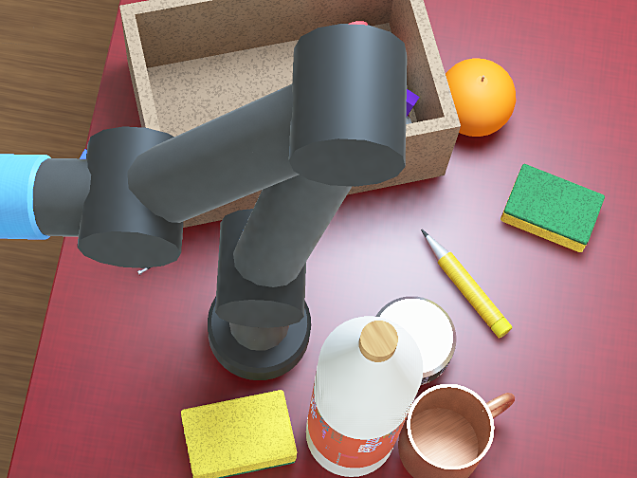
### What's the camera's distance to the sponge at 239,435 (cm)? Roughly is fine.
141

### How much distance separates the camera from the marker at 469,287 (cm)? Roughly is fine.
150

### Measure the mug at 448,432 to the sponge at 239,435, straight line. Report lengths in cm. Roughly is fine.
21

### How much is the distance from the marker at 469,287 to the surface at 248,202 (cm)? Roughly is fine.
24

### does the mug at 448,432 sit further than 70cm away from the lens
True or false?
True

